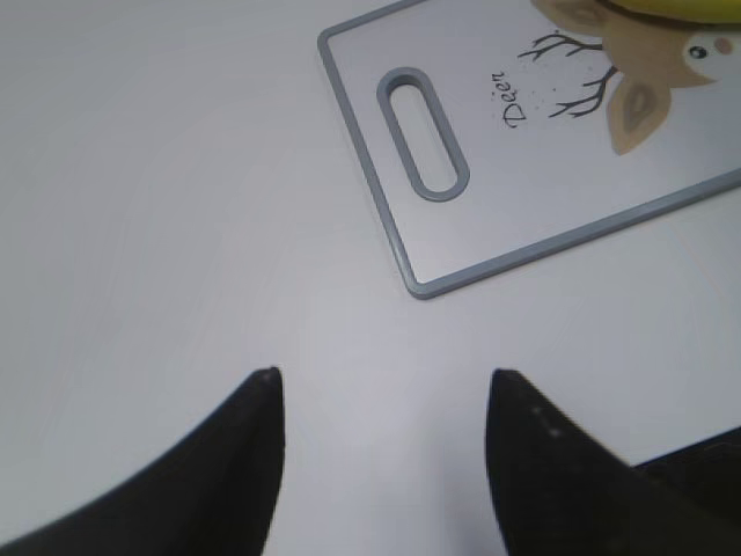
- fingertip distance (the deer drawing): 14.7in
